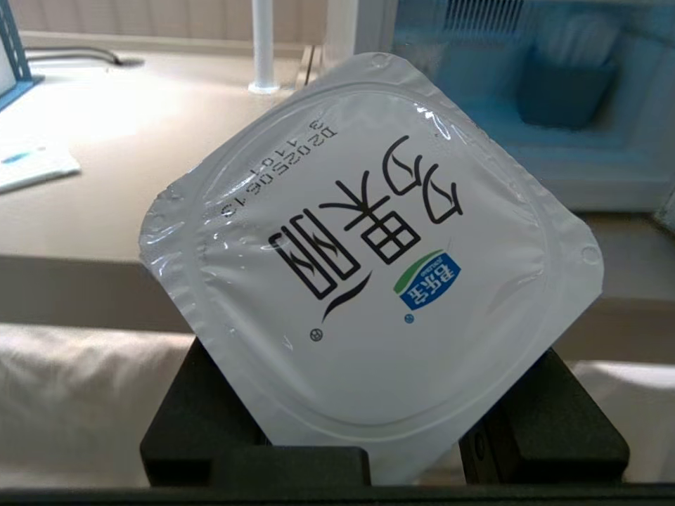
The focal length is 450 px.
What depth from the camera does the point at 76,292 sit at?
0.418 m

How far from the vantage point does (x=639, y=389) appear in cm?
65.6

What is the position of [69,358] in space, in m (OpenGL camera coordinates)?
(-0.417, -0.165, -0.686)

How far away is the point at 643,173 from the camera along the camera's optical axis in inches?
19.49

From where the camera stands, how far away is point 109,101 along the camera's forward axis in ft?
2.291

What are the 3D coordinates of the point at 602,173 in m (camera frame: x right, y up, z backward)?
(0.277, 0.083, -0.487)

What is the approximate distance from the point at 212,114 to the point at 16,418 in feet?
1.889

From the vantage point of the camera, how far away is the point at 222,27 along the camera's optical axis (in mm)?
919

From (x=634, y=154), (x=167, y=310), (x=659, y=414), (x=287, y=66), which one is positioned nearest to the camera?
(x=167, y=310)

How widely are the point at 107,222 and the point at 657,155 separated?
0.576 m

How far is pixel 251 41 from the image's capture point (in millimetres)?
933

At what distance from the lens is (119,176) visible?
0.513 meters

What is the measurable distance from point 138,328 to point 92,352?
311 millimetres

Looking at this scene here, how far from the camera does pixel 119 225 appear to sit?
1.437ft

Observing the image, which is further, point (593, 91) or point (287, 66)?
point (287, 66)

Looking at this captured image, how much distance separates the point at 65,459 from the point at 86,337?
216 mm

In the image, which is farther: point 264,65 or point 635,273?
point 264,65

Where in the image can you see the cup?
(373,260)
